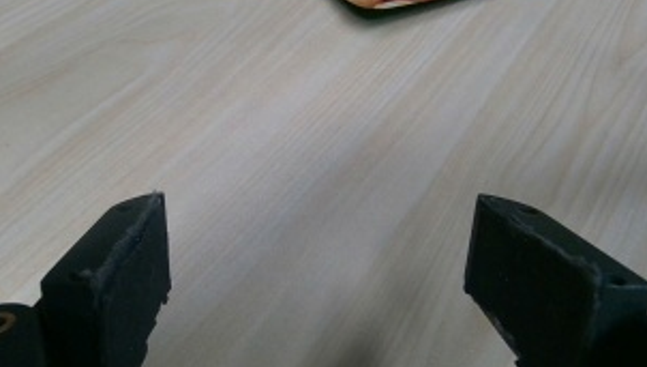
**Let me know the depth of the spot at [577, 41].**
23.2 centimetres

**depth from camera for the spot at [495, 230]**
9.4 centimetres

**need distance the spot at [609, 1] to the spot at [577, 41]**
4.4 centimetres

